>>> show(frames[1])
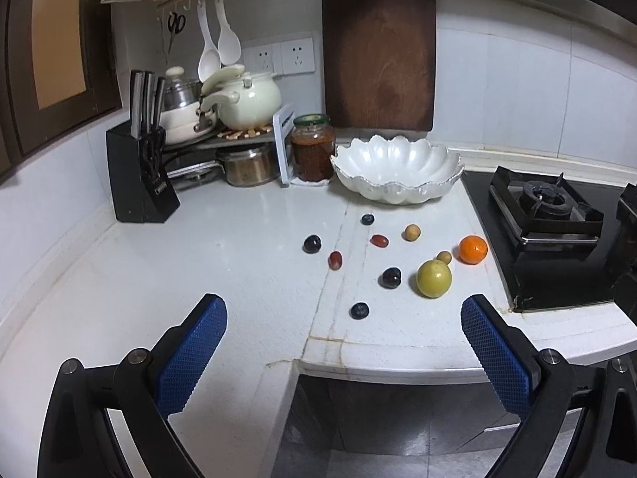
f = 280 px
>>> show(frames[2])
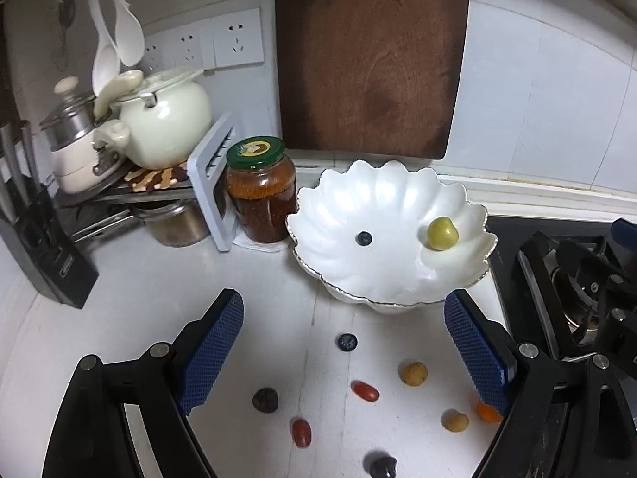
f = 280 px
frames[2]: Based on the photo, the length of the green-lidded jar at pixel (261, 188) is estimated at 159 millimetres.
